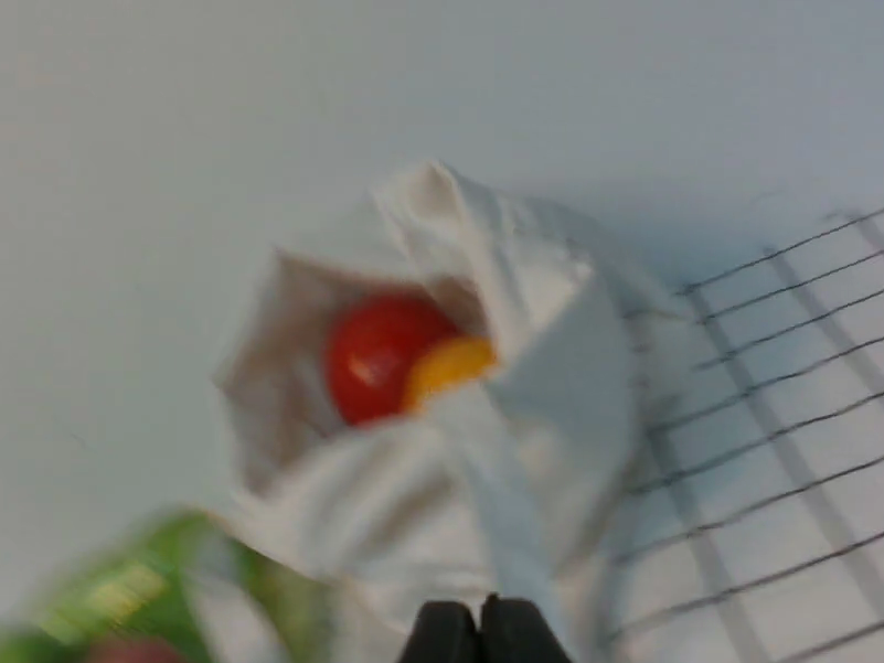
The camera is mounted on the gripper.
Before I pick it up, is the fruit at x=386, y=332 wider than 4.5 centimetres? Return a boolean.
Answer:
True
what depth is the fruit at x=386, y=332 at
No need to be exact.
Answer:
53 centimetres
